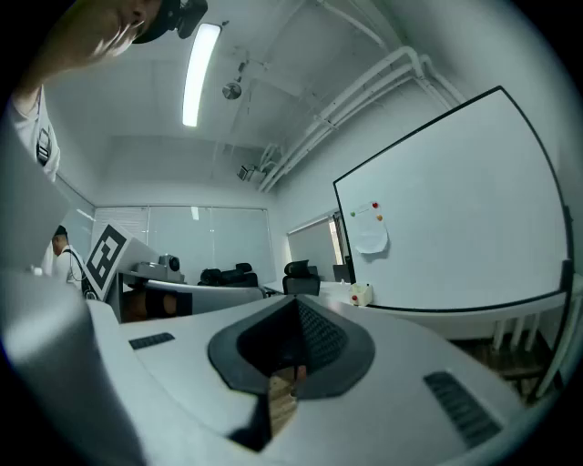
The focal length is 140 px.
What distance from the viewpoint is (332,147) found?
5.915ft

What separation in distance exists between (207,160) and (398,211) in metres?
3.169

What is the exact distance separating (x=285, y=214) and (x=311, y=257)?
1.080 m

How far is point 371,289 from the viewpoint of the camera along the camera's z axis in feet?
2.351

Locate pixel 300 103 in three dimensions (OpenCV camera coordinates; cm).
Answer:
(10.9, -191.8, 162.8)

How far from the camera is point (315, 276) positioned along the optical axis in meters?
1.315

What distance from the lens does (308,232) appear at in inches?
99.71

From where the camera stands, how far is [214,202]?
2.352 meters

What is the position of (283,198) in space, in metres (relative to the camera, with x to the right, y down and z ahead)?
(-0.199, -0.695, 2.950)

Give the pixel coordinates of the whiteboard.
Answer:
(455,219)

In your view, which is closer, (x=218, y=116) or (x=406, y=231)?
(x=406, y=231)

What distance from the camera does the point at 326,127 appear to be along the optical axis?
150.5cm

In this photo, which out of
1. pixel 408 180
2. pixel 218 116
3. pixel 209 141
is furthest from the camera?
pixel 209 141

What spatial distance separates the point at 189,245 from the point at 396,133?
128.52 inches

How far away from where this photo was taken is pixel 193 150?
7.269 ft

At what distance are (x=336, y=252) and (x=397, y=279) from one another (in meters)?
1.427

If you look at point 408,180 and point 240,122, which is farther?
point 240,122

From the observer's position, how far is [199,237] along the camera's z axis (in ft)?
6.973
